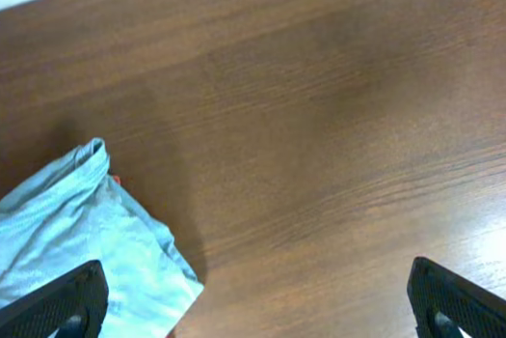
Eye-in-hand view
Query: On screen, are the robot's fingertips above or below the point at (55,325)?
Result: Above.
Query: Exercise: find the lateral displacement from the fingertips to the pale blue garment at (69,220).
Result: Left by 18.5 centimetres.
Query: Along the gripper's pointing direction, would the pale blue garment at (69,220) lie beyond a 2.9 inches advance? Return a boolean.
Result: True
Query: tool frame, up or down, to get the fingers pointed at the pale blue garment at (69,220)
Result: Down.
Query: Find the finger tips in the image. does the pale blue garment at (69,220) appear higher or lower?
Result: Higher.
